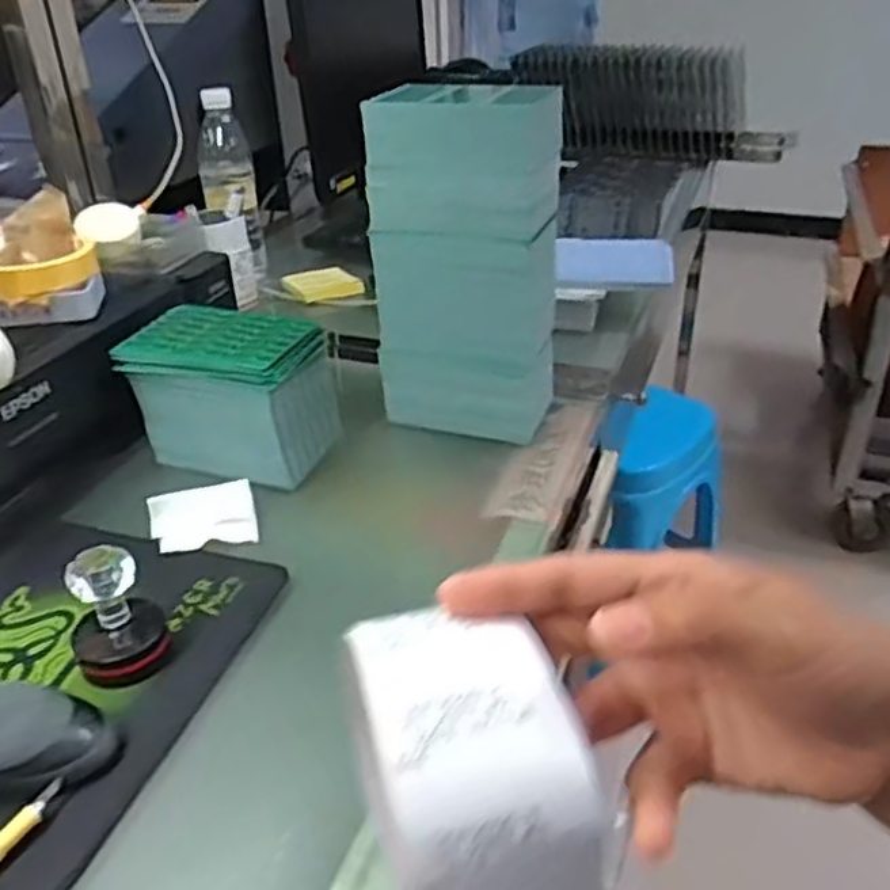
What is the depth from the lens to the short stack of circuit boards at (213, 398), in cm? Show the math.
Edges: (113, 366), (333, 367)
Real size across the view ≈ 17.8 cm
Size in the image = √((333 - 113)² + (367 - 366)²) = 220 px
Focal length ≈ 830 px
Distance = focal length × real size / size in the image = 830 × 17.8 / 220 = 67.2 cm
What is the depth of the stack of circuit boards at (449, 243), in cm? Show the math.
Edges: (458, 83), (458, 435)
Real size across the view ≈ 28.9 cm
Size in the image = 435 - 83 = 352 px
Distance = focal length × real size / size in the image = 830 × 28.9 / 352 = 68.1 cm
